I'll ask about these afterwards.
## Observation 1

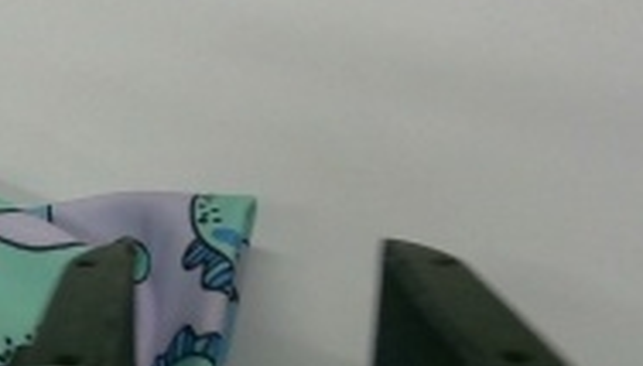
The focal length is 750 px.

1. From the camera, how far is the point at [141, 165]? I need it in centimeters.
Close to 14.4 cm.
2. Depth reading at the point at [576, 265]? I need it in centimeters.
Its depth is about 14.0 cm.
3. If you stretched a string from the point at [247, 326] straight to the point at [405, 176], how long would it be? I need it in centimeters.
About 4.4 cm.
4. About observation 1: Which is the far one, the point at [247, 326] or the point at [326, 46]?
It would be the point at [326, 46].
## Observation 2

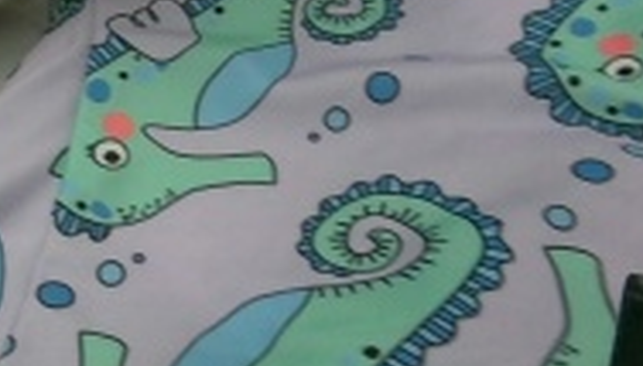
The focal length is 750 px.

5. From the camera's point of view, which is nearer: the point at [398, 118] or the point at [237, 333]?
The point at [237, 333].
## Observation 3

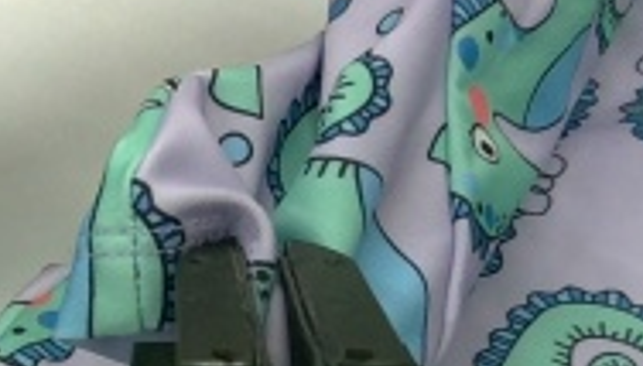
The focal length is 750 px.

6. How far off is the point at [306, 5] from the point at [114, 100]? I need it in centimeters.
I get 8.4 cm.
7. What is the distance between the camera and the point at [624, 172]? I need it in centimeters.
21.9 cm or so.
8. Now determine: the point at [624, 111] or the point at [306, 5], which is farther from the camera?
The point at [306, 5] is deeper.
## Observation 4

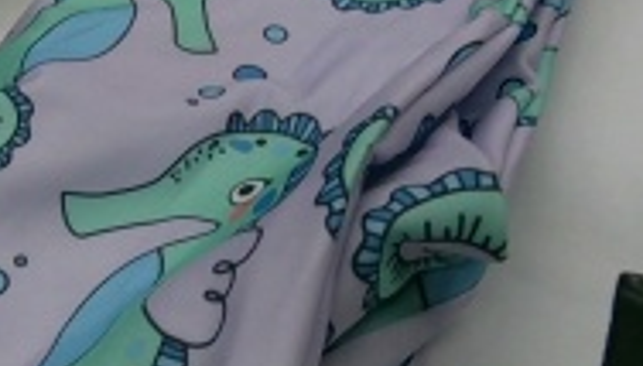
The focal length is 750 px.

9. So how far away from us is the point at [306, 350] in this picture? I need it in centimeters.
Depth: 11.2 cm.
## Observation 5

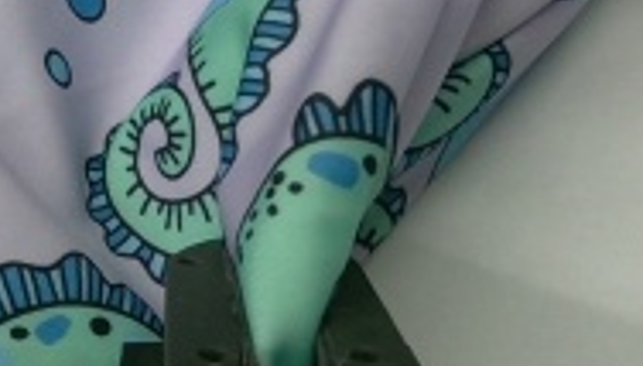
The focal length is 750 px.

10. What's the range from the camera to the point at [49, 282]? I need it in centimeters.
Somewhere near 9.9 cm.
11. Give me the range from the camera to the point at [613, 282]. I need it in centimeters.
Its depth is about 11.8 cm.
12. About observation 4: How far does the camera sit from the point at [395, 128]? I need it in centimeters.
It's 13.4 cm away.
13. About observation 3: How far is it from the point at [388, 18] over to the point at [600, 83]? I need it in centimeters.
Straight line: 12.5 cm.
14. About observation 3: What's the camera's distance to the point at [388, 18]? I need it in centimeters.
It's roughly 14.4 cm from the lens.
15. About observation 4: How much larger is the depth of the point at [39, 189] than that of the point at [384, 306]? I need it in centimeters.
I'd say 2.5 cm.
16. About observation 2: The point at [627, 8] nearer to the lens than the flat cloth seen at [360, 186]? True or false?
false
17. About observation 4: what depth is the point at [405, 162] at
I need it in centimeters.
13.0 cm, roughly.
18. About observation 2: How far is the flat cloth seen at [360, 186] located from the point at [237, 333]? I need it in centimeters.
Close to 4.6 cm.
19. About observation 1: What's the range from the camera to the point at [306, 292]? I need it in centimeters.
13.1 cm.
